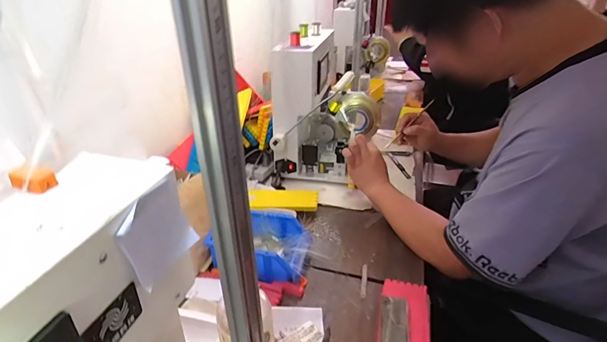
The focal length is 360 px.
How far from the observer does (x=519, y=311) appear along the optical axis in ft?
2.267

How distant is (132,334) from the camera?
30.9 cm

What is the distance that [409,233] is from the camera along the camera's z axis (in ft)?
2.365

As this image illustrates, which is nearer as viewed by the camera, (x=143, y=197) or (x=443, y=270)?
(x=143, y=197)

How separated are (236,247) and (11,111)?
17.41 inches

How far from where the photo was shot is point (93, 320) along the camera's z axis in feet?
0.839

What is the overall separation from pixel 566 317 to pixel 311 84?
0.646 meters

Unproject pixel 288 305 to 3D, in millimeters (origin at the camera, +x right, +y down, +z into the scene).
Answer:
(-28, 235, 633)

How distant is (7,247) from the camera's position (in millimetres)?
234

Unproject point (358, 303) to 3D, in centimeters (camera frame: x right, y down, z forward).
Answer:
(9.2, 22.7, 63.1)

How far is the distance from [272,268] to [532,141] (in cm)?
43.5

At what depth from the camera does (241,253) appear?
323mm

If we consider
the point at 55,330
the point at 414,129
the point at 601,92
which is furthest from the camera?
the point at 414,129

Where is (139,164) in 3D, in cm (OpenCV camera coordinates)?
(-16.3, -0.7, 34.6)

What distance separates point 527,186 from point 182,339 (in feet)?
1.768

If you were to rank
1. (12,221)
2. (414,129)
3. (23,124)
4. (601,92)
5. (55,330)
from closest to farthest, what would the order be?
(55,330)
(12,221)
(23,124)
(601,92)
(414,129)

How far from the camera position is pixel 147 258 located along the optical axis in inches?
11.82

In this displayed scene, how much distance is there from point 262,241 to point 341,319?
20.9 cm

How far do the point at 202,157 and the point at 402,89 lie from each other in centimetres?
149.1

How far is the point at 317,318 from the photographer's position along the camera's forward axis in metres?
0.596

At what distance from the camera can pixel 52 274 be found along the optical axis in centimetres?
22.0

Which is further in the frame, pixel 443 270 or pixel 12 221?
pixel 443 270

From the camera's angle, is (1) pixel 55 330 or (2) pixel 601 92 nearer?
(1) pixel 55 330
